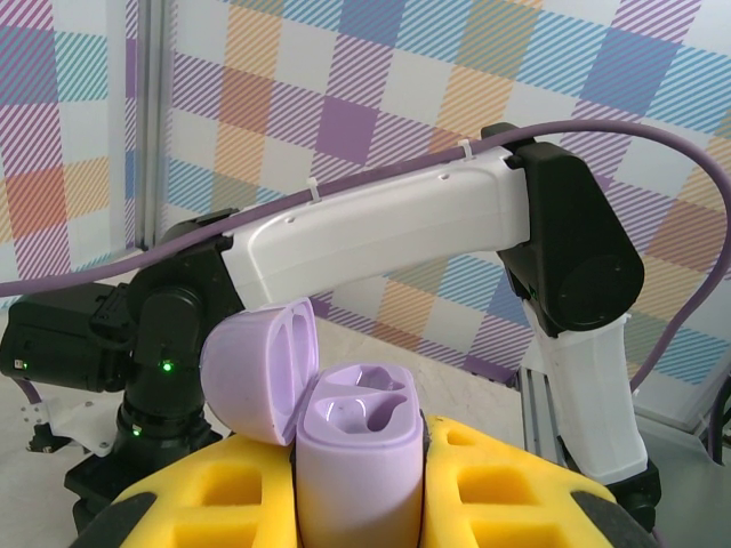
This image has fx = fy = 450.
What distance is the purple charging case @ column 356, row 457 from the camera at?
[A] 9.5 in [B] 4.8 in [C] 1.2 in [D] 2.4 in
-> D
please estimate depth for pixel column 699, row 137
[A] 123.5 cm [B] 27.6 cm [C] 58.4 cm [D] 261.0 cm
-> C
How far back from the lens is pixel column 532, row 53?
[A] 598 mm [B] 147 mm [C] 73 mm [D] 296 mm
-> A
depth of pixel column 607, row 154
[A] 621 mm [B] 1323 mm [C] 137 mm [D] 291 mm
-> A
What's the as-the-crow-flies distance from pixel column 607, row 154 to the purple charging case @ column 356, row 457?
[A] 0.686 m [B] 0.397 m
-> A
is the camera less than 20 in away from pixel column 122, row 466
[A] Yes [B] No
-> A
